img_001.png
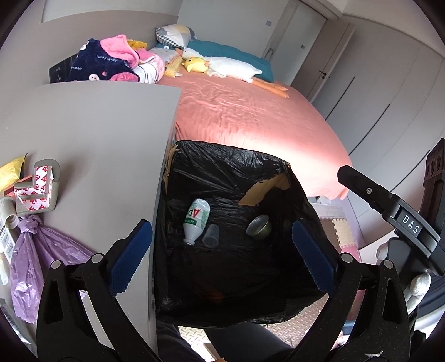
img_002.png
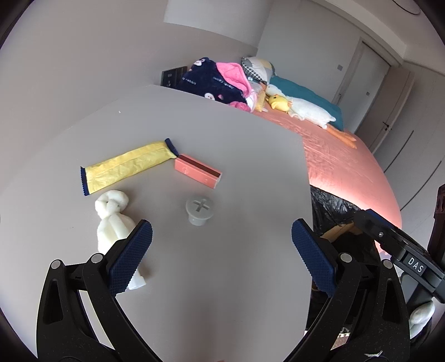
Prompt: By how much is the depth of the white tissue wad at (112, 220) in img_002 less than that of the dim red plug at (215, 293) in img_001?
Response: 8.8 in

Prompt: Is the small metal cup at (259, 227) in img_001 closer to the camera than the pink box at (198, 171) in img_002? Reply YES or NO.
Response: NO

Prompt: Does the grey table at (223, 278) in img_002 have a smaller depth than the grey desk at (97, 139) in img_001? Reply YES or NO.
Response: YES

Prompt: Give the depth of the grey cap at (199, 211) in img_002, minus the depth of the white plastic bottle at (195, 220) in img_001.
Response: -11.1 in

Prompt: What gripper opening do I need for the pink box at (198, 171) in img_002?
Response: 1.0 in

